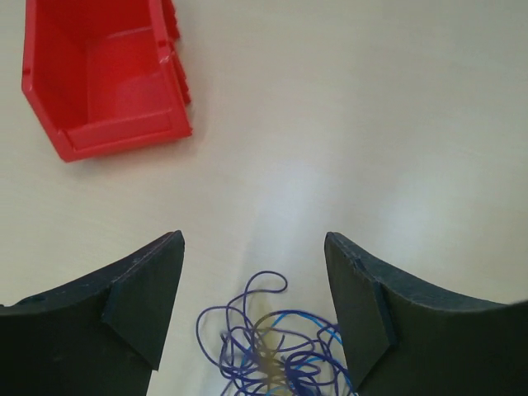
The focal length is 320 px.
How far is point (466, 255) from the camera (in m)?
0.27
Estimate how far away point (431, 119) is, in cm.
31.6
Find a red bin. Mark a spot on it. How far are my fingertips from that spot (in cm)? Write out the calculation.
Where the fingertips would meet: at (253, 237), depth ≈ 14.9 cm
Red bin: at (105, 88), depth ≈ 34.2 cm
Ahead = object depth − fingertip depth = 34.2 − 14.9 = 19.3 cm
Right of the fingertips ≈ -16.6 cm
Down from the fingertips ≈ -13.8 cm
Total distance = √(ahead² + right² + down²) = √(19.3² + (-16.6)² + (-13.8)²) = 29.0 cm
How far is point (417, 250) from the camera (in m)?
0.28
